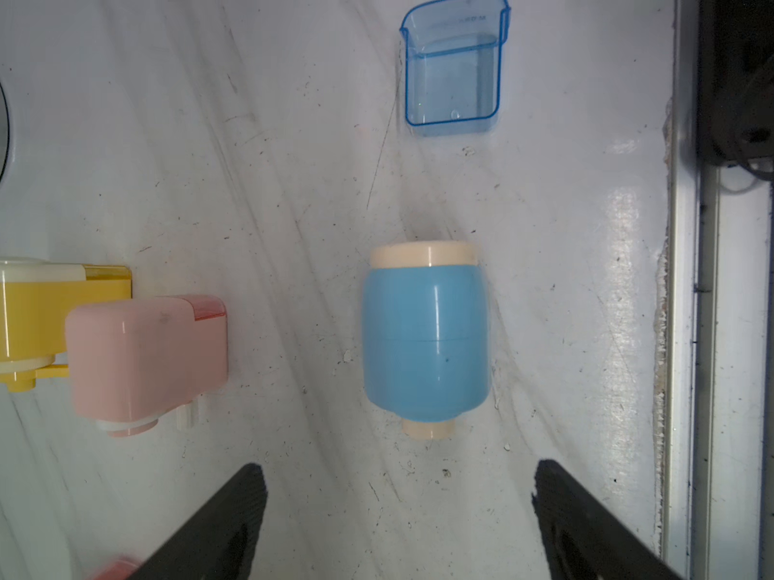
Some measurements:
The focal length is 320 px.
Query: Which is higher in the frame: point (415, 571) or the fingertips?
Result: the fingertips
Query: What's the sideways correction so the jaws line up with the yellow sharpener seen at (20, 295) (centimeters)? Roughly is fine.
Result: 23 cm left
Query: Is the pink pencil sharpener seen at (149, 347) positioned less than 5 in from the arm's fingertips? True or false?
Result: false
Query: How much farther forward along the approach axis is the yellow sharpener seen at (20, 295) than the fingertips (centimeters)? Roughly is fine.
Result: approximately 13 cm
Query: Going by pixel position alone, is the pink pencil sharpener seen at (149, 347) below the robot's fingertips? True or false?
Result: false
